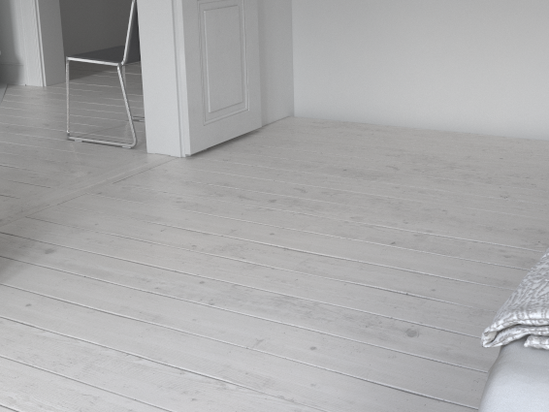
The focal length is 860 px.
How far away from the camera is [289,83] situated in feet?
16.8

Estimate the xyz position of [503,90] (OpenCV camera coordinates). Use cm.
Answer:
(121, -61, 450)

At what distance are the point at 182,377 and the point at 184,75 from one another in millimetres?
2194

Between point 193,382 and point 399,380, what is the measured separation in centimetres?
51

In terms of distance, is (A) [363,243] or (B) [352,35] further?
(B) [352,35]

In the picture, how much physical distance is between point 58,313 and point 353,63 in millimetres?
2794

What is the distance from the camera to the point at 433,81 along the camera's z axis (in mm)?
4687

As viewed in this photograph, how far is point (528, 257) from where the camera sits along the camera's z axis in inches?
114

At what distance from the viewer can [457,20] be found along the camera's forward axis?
14.8 ft

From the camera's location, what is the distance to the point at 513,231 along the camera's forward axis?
3.14 metres

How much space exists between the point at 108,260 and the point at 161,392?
0.94 metres

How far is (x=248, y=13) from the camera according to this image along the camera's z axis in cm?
451

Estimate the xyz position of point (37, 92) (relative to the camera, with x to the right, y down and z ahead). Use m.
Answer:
(-1.71, -0.82, 6.18)

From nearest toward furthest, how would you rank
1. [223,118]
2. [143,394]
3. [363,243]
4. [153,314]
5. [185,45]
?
[143,394]
[153,314]
[363,243]
[185,45]
[223,118]

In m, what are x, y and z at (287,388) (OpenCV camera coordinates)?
(0.03, 0.45, 2.16)

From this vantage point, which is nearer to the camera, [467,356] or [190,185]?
[467,356]

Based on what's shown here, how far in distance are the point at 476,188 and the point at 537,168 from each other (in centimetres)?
45

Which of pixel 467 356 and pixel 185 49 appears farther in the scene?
pixel 185 49

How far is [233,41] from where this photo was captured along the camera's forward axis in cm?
442

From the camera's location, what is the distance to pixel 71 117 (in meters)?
5.31

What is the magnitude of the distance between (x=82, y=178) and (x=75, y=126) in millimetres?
1170

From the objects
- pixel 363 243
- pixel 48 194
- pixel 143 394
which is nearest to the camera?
pixel 143 394

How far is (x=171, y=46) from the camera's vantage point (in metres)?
4.13
